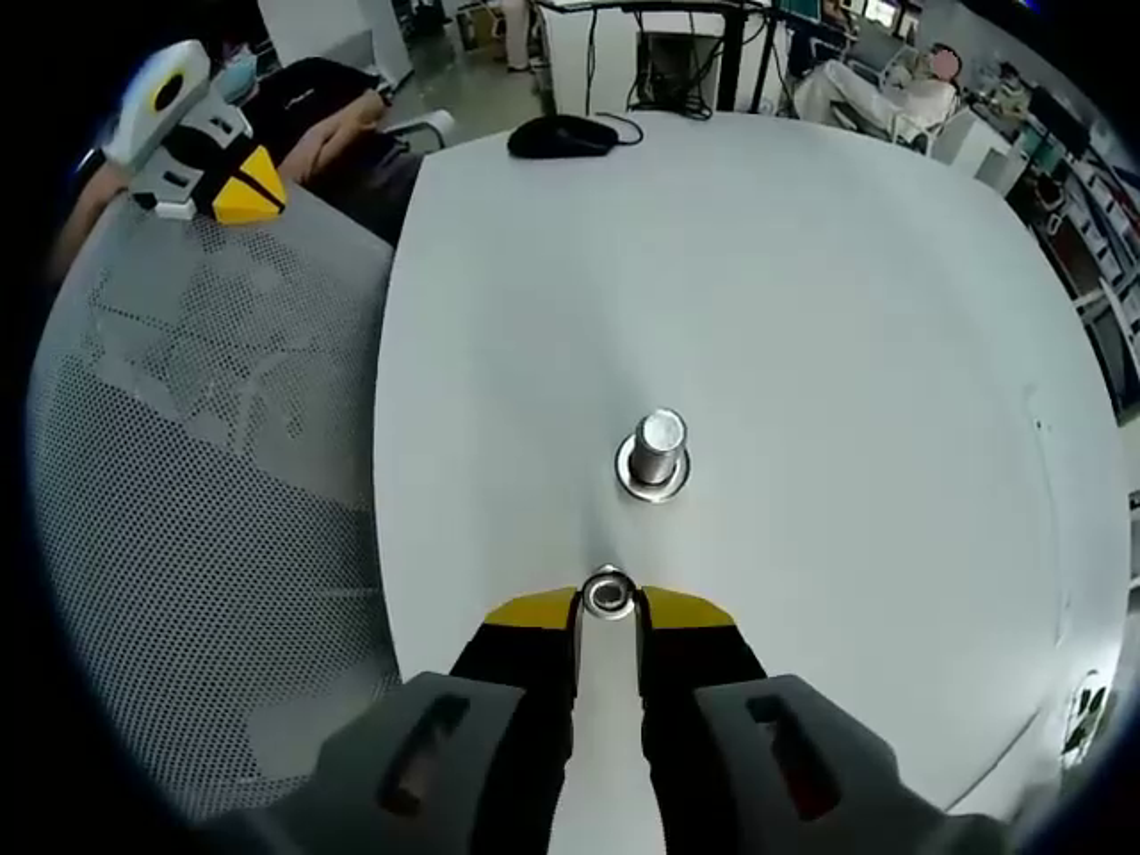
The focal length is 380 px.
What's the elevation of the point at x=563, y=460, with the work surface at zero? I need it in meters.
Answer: 0.000 m
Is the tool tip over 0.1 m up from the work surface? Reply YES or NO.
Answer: NO
